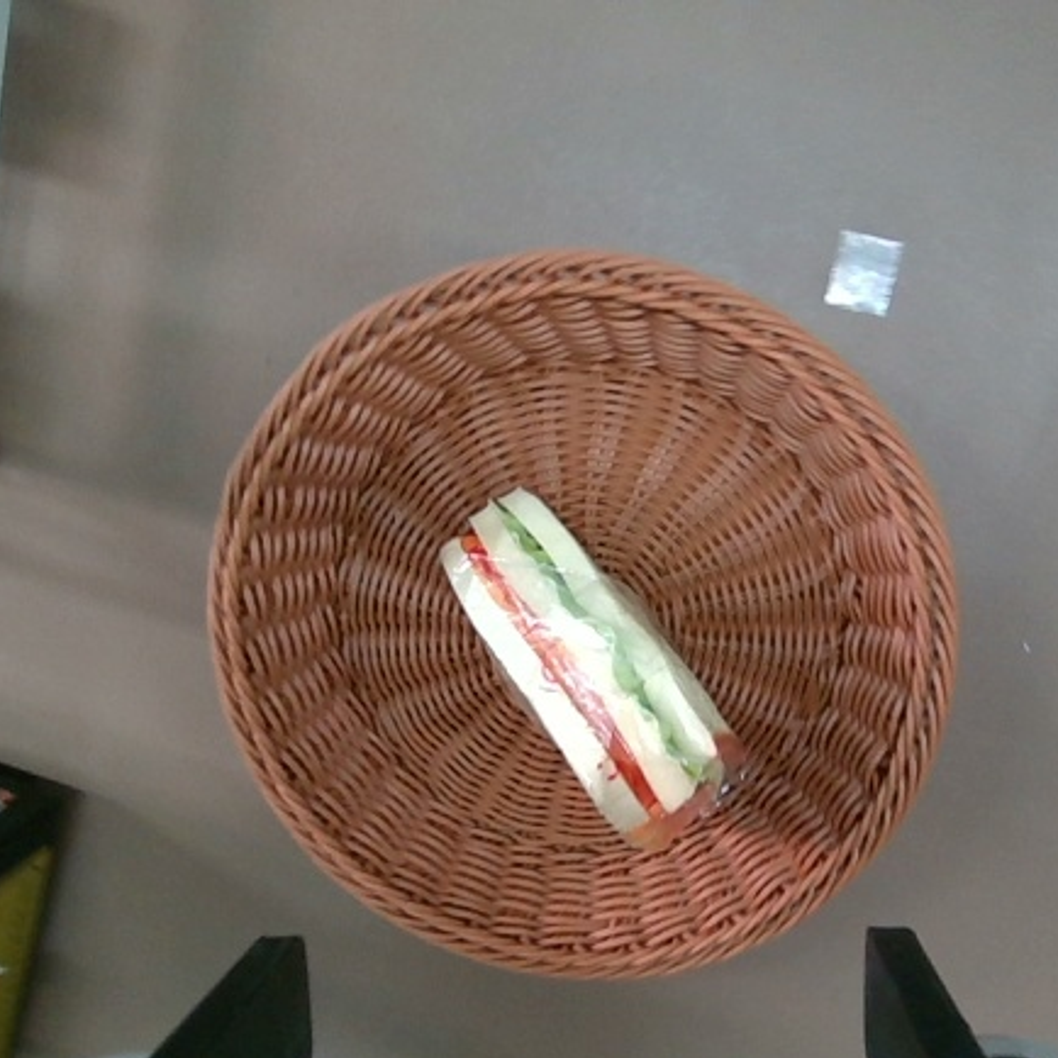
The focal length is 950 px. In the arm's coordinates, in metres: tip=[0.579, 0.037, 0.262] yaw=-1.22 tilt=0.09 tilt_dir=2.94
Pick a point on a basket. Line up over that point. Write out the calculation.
Basket: at (352, 488)
Spot straight below the gripper: (638, 620)
Gap right in the image ≈ -0.124 m
Gap up in the image ≈ 0.041 m
Image right, in the arm's axes = (cos(yaw), sin(yaw)) = (cos(-1.22), sin(-1.22)) = (0.344, -0.939)
Image up, in the arm's axes = (-sin(yaw), cos(yaw)) = (0.939, 0.344)
Move = gap right * image right + gap up * image up = -0.124 * (0.344, -0.939) + 0.041 * (0.939, 0.344) = (-0.004, 0.131) m
New position = tip + move = (0.579, 0.037) + (-0.004, 0.131) = (0.575, 0.168) m
Distance to move = sqrt((-0.004)^2 + 0.131^2) = 0.131 m
Already lined up (within 0.02 m)? 0.131 >= 0.02, so no
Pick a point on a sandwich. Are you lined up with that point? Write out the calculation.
Sandwich: at (586, 666)
Spot straight below the gripper: (638, 620)
Gap right in the image ≈ -0.019 m
Gap up in the image ≈ -0.013 m
Image right, in the arm's axes = (cos(yaw), sin(yaw)) = (cos(-1.22), sin(-1.22)) = (0.344, -0.939)
Image up, in the arm's axes = (-sin(yaw), cos(yaw)) = (0.939, 0.344)
Move = gap right * image right + gap up * image up = -0.019 * (0.344, -0.939) + (-0.013) * (0.939, 0.344) = (-0.019, 0.013) m
New position = tip + move = (0.579, 0.037) + (-0.019, 0.013) = (0.560, 0.050) m
Distance to move = sqrt((-0.019)^2 + 0.013^2) = 0.023 m
Lined up (within 0.02 m)? 0.023 >= 0.02, so no
